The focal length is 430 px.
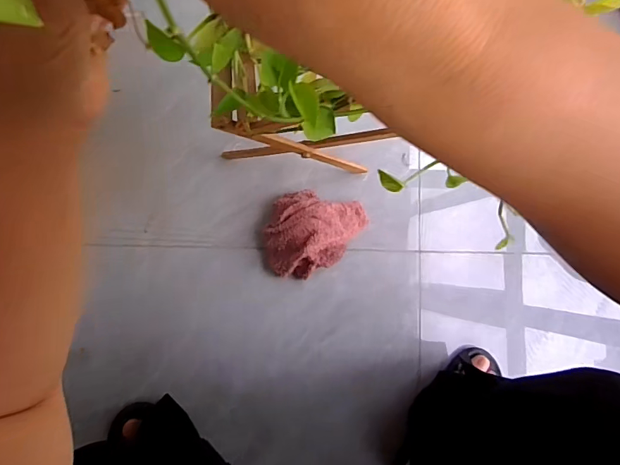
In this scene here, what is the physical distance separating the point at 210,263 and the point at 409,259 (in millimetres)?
330

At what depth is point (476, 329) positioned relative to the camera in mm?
743

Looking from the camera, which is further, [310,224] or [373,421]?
[373,421]

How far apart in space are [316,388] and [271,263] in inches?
8.71

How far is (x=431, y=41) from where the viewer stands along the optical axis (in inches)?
3.79

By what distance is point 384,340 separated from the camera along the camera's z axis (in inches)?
28.20

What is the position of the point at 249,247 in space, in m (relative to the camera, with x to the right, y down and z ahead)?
(-0.098, 0.025, 0.698)

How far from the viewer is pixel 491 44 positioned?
10.2 centimetres

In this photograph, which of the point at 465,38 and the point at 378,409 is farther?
the point at 378,409

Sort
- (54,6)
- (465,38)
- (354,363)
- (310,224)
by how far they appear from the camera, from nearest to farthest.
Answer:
1. (465,38)
2. (54,6)
3. (310,224)
4. (354,363)

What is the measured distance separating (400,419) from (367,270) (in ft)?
0.86

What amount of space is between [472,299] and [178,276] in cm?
49.9

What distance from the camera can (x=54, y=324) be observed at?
253 mm

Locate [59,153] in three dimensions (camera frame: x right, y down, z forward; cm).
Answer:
(-11.4, -3.6, 19.4)

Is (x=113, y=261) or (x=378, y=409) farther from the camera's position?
(x=378, y=409)

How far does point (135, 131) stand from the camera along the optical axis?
0.68 meters

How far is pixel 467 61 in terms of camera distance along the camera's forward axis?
0.332 ft

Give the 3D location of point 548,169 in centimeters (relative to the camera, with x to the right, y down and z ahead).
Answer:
(6.8, -1.8, 12.1)

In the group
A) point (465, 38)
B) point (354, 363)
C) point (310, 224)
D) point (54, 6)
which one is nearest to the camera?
point (465, 38)

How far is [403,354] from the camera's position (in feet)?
2.36

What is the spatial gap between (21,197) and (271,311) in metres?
0.52

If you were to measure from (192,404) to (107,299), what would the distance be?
8.17 inches

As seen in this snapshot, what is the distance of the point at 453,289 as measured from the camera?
75.4 centimetres
